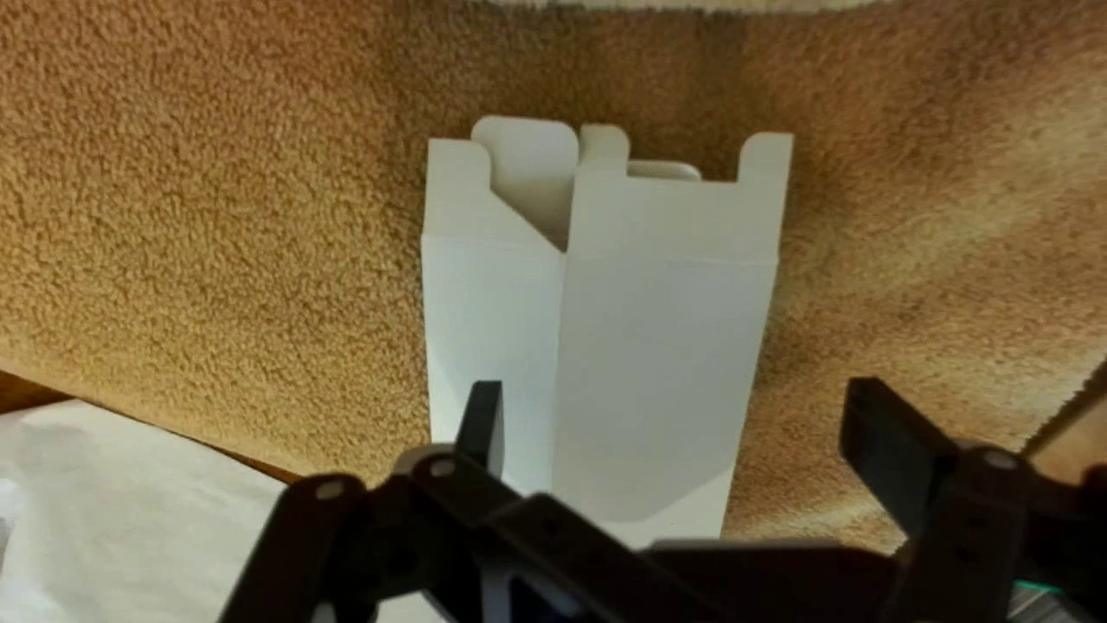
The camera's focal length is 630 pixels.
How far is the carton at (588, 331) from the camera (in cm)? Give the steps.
True size ≈ 9.1 cm
Endpoints: (424, 319), (761, 344)
Size in pixels = √((761 − 424)² + (344 − 319)²) = 338 px
Depth = focal length × true size ÷ size in pixels = 630 × 9.1 ÷ 338 = 17.0 cm
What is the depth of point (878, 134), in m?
0.167
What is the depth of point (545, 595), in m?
0.082
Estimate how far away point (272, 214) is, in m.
0.172
